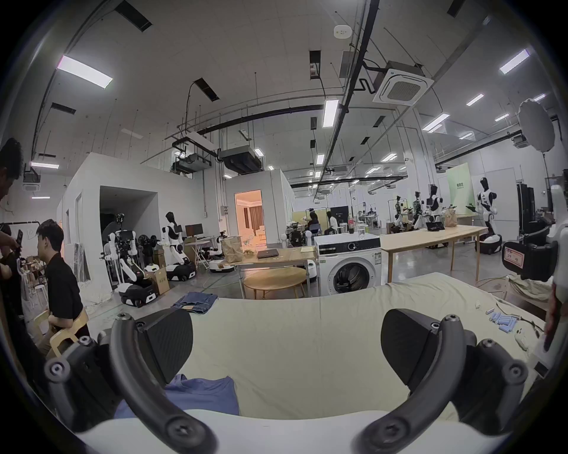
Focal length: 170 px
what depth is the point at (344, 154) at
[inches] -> About 322.2 in
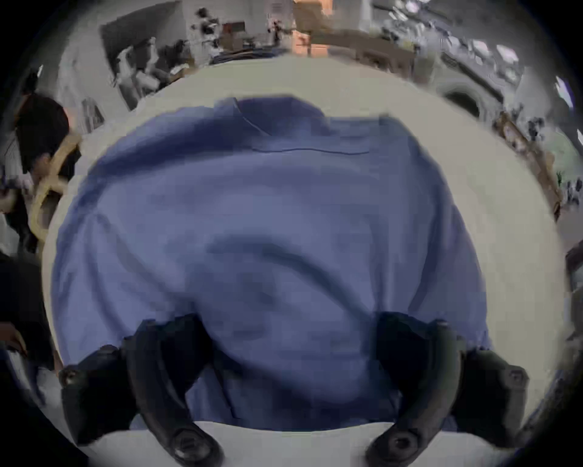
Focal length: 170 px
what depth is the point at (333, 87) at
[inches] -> About 8.0 in
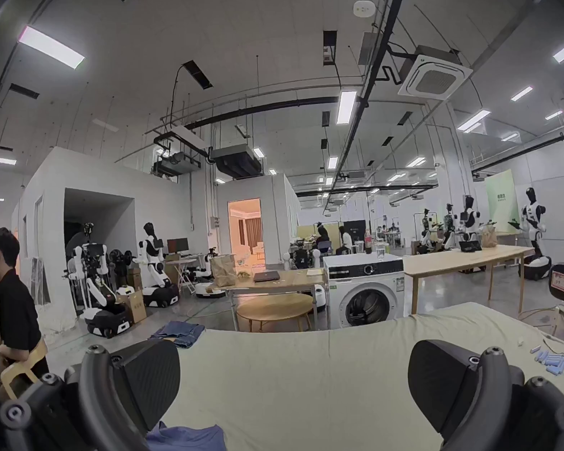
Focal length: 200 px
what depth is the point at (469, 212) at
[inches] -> About 115.8 in
